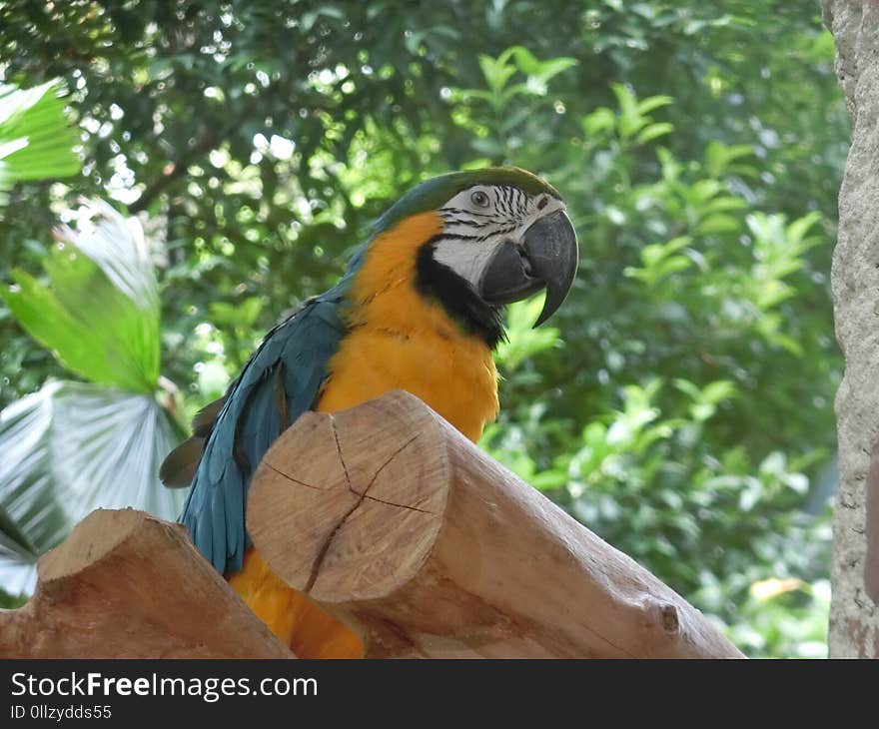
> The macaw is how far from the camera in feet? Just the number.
4.9
